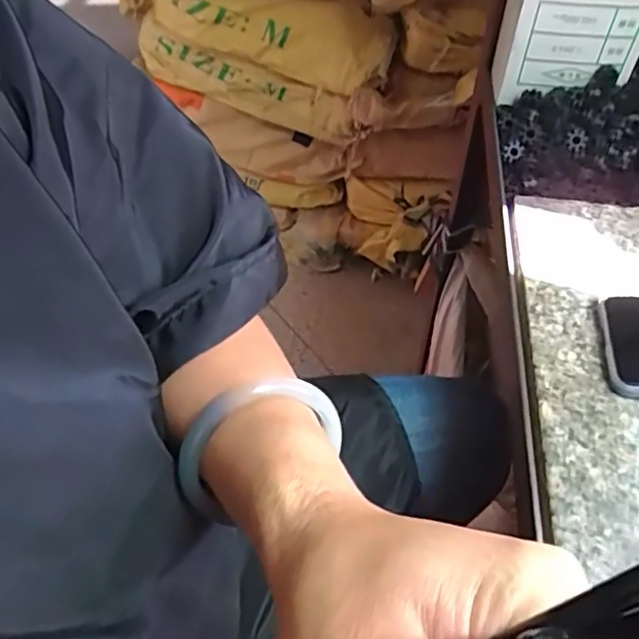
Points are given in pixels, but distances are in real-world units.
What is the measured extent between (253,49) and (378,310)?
0.694 m

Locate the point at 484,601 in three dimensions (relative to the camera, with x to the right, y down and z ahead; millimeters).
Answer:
(39, 65, 142)

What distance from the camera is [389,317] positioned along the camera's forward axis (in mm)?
1473

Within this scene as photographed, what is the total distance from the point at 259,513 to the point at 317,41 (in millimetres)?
1038

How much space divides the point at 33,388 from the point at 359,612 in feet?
0.449

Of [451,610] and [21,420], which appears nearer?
[451,610]

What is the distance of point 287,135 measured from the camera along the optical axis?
4.380ft

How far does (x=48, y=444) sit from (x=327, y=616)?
0.400 ft

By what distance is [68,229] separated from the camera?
215 mm

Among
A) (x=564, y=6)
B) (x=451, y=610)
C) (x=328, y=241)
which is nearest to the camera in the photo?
(x=451, y=610)

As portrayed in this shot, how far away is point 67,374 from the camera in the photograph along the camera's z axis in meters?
0.226

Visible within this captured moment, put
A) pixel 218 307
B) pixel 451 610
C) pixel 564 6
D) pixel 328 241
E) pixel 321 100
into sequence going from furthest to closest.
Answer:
pixel 328 241 > pixel 321 100 > pixel 564 6 > pixel 218 307 > pixel 451 610

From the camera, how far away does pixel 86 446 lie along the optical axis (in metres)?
0.230

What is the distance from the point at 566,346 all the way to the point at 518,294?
5.3cm

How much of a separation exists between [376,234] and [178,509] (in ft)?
3.998

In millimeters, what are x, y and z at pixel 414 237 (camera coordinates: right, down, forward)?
(220, -190, 1344)

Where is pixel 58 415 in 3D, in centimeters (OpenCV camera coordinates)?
(-9.4, 3.4, 22.1)

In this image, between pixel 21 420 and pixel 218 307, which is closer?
pixel 21 420

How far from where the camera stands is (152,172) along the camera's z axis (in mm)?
281

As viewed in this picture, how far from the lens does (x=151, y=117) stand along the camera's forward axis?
28.0 centimetres

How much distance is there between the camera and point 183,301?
0.284m

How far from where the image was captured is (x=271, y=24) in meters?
1.047

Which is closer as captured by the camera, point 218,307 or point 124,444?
point 124,444
